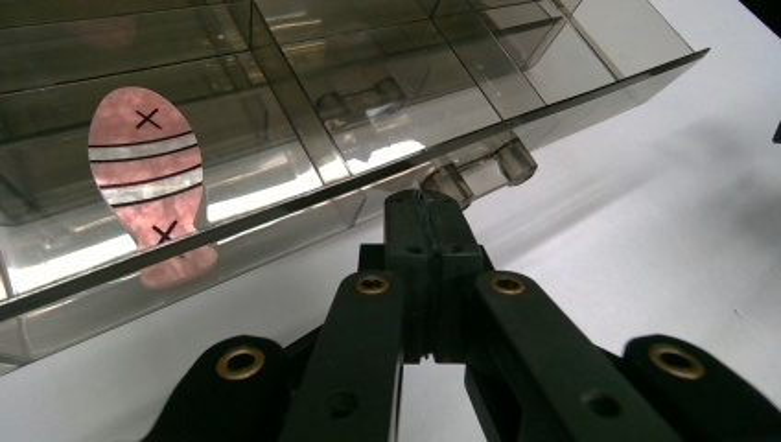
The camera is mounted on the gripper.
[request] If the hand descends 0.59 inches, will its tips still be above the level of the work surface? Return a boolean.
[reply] True.
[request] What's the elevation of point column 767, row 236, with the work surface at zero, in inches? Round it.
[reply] ~0 inches.
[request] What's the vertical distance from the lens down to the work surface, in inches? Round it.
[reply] ~5 inches.
